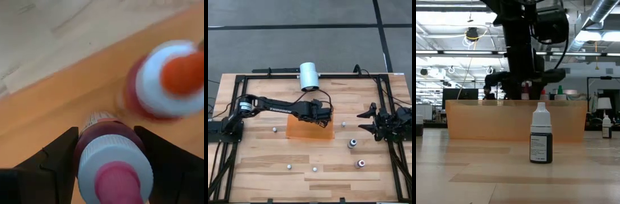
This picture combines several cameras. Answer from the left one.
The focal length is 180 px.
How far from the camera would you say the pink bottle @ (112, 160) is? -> The depth is 2.4 inches.
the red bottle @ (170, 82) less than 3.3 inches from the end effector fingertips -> yep
